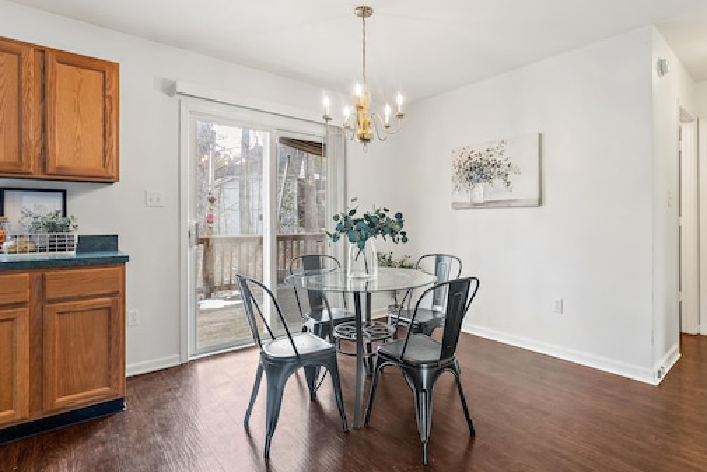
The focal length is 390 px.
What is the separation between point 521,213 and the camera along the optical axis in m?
3.55

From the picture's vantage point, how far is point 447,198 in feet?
14.1

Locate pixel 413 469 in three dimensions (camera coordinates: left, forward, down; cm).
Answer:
(-29, 187, 111)

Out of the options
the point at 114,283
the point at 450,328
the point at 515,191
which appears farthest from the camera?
the point at 515,191

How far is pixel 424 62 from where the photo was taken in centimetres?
344

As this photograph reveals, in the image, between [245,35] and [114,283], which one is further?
[245,35]

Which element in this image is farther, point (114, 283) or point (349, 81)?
point (349, 81)

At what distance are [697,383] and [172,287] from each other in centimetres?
409

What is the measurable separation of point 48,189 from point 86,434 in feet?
5.29

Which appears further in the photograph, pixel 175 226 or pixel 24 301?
pixel 175 226

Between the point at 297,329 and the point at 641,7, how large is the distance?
393 cm

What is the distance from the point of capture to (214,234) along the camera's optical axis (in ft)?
11.8

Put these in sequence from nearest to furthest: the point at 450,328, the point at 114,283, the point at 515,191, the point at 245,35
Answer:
the point at 450,328 < the point at 114,283 < the point at 245,35 < the point at 515,191

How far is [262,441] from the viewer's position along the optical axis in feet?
7.13

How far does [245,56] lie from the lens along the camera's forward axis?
339cm

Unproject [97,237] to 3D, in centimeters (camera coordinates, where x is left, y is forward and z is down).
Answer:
(179, 286, 0)

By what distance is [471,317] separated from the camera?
4.07m

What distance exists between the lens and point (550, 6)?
245cm

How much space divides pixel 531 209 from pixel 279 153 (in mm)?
2509

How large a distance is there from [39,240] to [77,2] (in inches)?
61.6

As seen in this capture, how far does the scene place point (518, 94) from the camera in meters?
3.53

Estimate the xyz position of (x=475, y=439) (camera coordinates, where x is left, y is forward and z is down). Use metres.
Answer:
(-0.67, 2.10, 1.10)

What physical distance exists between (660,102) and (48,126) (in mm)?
4263
